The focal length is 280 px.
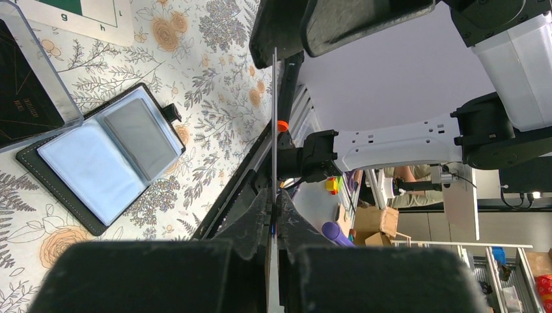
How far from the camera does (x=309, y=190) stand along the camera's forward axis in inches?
29.85

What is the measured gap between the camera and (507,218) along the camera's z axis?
3.708 m

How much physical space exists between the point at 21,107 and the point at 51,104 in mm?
20

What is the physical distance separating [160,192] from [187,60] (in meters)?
0.203

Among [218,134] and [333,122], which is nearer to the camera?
[218,134]

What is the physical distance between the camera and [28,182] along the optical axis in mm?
240

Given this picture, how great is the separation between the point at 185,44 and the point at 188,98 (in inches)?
3.27

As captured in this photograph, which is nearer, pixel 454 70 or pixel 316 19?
pixel 316 19

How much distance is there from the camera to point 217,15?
498 millimetres

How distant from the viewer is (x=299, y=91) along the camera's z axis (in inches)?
30.76

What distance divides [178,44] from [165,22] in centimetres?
3.2

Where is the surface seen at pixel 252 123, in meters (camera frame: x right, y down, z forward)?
(-0.049, -0.071, 0.557)

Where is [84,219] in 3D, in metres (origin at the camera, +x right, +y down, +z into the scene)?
(-0.188, 0.058, 0.271)

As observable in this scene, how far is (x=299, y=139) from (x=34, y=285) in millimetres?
589

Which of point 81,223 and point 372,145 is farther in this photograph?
point 372,145

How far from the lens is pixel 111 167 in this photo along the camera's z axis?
29.6cm

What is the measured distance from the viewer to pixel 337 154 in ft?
1.630

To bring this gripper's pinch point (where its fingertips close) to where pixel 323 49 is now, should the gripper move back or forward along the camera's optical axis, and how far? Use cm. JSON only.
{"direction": "back", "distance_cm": 3.5}

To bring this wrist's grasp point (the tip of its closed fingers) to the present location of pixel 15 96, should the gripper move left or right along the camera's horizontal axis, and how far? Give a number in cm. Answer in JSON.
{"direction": "left", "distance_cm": 19.3}

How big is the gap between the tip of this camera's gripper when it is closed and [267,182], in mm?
413

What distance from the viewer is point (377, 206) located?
1.552m

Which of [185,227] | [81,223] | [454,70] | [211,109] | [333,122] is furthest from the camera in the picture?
[333,122]

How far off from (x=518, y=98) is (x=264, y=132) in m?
0.412

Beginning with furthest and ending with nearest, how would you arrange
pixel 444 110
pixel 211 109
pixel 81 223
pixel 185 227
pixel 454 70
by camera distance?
pixel 444 110 → pixel 454 70 → pixel 211 109 → pixel 185 227 → pixel 81 223

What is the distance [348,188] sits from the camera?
1065 mm

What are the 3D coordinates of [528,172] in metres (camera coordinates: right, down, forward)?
(0.754, 0.039, 0.832)

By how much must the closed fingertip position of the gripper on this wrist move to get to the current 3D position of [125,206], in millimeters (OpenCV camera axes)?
(-164, 33, 155)
